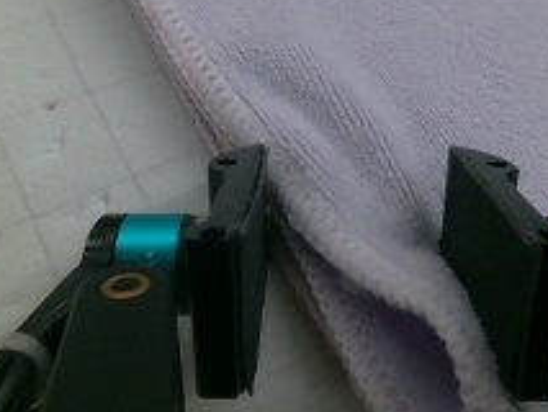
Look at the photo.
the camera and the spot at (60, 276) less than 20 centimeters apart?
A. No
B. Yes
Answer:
B
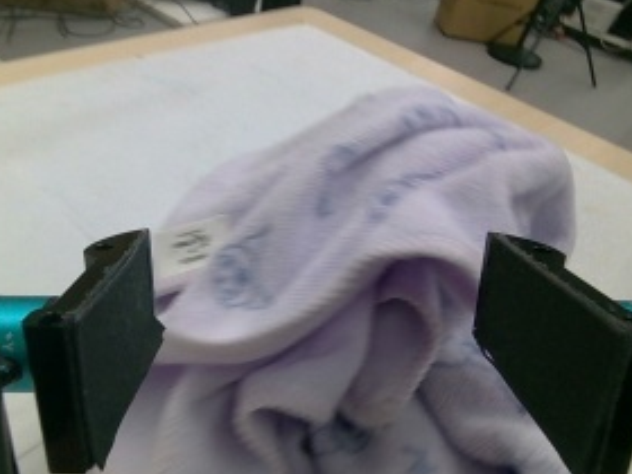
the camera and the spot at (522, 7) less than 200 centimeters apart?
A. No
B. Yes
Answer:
A
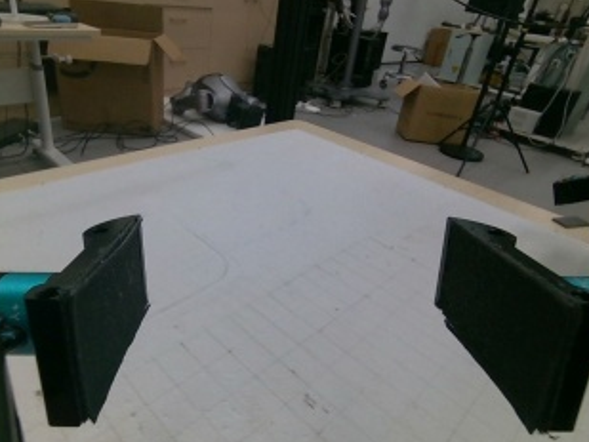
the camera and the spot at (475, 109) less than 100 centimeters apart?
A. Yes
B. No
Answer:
B
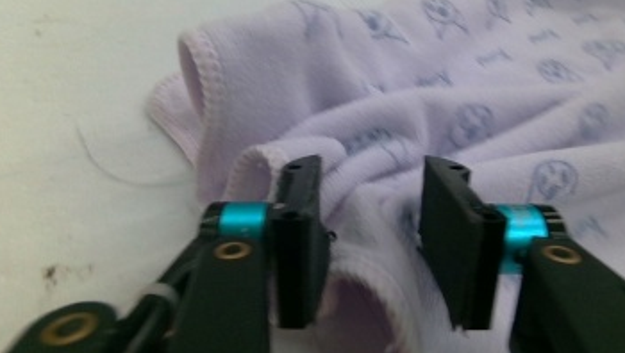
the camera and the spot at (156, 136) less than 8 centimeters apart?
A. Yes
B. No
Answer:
B
